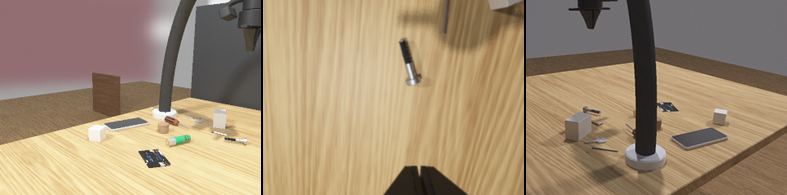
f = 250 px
**Question:** Depth reading at the hex key near (445, 7)? Roughly is fine.
**Answer:** From where the picture was taken, the hex key near (445, 7) is about 12in away.

**Question:** Depth estimate for the point at (462, 45), please. Roughly is fine.
**Answer:** The camera is separated from the point at (462, 45) by 12in.

**Question:** Report the depth value at the bolt near (409, 65). Roughly is fine.
**Answer:** Judging by eye, the bolt near (409, 65) is 12in from the camera.

**Question:** So how far away from us is the point at (470, 27) in this picture? Roughly is fine.
**Answer:** The z-distance from the camera to the point at (470, 27) is 12in.

**Question:** If I'm looking through this camera, how far away is the point at (279, 120)? Roughly is fine.
**Answer:** The camera is separated from the point at (279, 120) by 14in.

**Question:** Camera distance of the point at (514, 53)? Roughly is fine.
**Answer:** Relative to the camera, the point at (514, 53) sits at a depth of 13in.

**Question:** How far away does the point at (448, 21) sit from the point where this was shot? Roughly is fine.
**Answer:** From the viewpoint of this photo, the point at (448, 21) is 12in away.

**Question:** Camera distance of the point at (314, 35)? Roughly is fine.
**Answer:** The depth of the point at (314, 35) is 12in.

